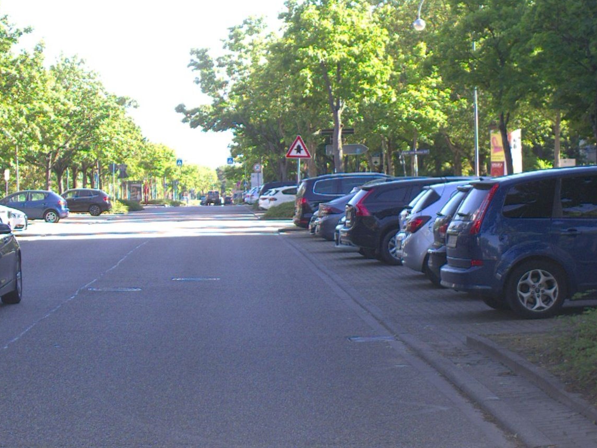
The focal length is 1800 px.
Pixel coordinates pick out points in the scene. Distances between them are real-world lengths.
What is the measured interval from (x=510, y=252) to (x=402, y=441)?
8.37m

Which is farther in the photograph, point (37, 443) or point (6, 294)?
point (6, 294)

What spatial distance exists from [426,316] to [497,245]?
1682 millimetres

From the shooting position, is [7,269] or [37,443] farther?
[7,269]

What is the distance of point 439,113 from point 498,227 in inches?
2389

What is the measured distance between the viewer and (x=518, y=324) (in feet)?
62.1

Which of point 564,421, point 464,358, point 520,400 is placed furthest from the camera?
point 464,358

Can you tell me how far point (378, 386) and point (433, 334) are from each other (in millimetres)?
4610

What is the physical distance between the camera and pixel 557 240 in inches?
749

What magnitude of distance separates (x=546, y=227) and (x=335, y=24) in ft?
132

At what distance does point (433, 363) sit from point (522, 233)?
3.83 metres

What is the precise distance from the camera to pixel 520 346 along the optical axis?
50.8ft

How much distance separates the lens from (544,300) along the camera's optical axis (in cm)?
1908

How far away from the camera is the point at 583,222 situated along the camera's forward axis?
19.1 meters

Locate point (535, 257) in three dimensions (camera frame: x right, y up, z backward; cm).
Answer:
(248, -35, -1900)

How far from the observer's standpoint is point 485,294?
19.2m

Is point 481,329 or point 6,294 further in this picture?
point 6,294

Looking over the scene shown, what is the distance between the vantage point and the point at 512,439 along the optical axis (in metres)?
10.9

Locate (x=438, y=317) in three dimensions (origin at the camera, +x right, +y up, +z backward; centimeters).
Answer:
(157, -104, -2030)

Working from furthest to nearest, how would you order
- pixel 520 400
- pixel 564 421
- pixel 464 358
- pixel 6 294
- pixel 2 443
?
1. pixel 6 294
2. pixel 464 358
3. pixel 520 400
4. pixel 564 421
5. pixel 2 443

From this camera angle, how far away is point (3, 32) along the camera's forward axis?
251 feet

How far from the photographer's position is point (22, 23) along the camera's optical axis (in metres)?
77.1

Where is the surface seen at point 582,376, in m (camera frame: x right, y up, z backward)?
(1.99, -1.07, -12.77)
